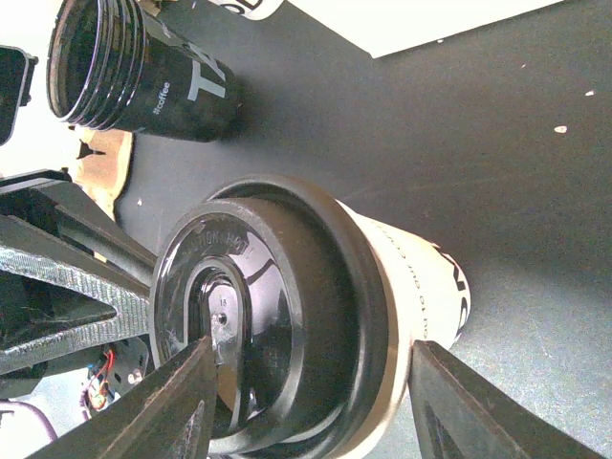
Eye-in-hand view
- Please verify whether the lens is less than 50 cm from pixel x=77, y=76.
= Yes.
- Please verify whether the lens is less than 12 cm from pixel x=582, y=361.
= No.
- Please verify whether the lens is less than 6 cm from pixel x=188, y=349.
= No.
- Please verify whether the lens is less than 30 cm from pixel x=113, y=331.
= Yes.
